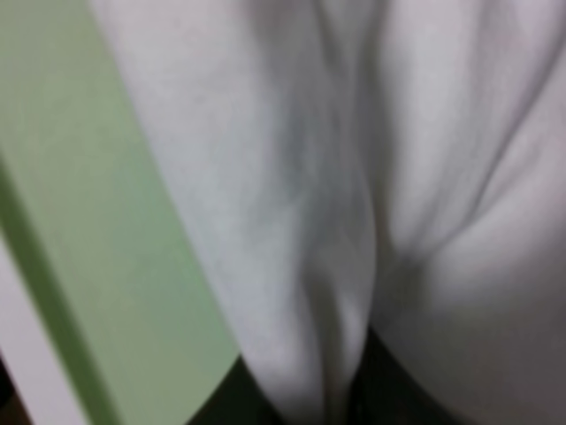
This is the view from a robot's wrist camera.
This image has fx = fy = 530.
farther from camera: the point at (46, 17) or the point at (396, 390)? Tell me briefly.
That's the point at (46, 17).

farther from camera: the point at (149, 295) or the point at (292, 376)? Tell me briefly.
That's the point at (149, 295).

What's the distance from my viewpoint to the point at (28, 240)? Tell me briefly.
About 21.1 cm from the camera.

distance the point at (149, 295) and the point at (73, 313)
Tell me briefly.
Around 3.6 cm.

please estimate depth for the point at (126, 211)
Tell me briefly.
19.7 cm.

I'm wondering how far the point at (126, 211) is from the point at (292, 376). Tell me briefly.
They're about 12.1 cm apart.

